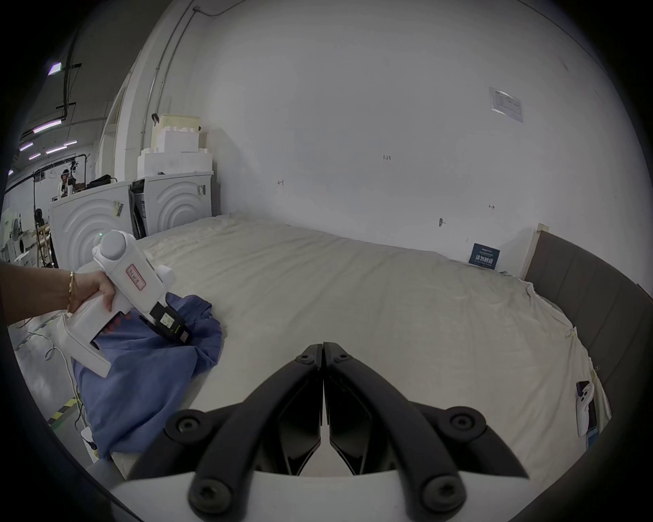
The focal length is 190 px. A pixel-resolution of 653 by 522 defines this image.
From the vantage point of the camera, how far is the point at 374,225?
103.5cm

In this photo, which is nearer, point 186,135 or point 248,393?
point 248,393

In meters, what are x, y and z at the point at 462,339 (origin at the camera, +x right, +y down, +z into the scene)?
(0.312, 0.179, 0.349)

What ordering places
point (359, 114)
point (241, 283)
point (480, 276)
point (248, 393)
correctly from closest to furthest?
point (248, 393) < point (241, 283) < point (480, 276) < point (359, 114)

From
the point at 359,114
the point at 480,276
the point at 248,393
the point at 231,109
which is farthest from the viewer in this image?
the point at 231,109

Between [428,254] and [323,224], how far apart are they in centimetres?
62.2

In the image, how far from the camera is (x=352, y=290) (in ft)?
1.706

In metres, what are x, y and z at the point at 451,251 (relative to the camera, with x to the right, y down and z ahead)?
(0.675, -0.052, 0.911)

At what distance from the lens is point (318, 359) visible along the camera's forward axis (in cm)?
8.9

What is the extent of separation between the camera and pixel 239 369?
0.259 meters

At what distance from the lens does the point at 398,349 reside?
33.5 centimetres

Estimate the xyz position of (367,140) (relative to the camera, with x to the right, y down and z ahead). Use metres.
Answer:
(0.217, -0.644, 0.889)

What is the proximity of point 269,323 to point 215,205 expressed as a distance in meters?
1.465

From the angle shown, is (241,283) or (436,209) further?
(436,209)

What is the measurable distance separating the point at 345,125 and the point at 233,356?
113.6 centimetres

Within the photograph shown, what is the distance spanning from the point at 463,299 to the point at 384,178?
0.712m

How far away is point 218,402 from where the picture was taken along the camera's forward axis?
0.199 metres

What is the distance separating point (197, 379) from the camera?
8.73 inches

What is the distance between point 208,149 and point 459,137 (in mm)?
1851

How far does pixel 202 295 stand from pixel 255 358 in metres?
0.237

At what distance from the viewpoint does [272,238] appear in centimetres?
86.0

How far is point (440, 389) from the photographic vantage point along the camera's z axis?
9.62 inches

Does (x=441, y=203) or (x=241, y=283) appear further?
(x=441, y=203)
